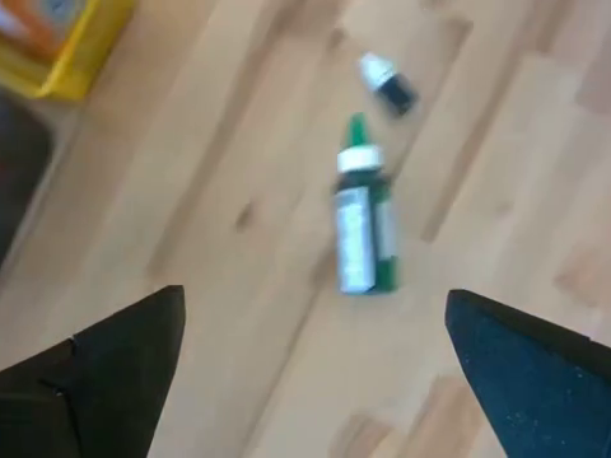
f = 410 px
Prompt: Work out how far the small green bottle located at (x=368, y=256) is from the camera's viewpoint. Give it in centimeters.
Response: 25.8 centimeters

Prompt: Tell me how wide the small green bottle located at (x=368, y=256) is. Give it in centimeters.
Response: 3.4 centimeters

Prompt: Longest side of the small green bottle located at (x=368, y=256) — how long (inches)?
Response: 4.8 inches

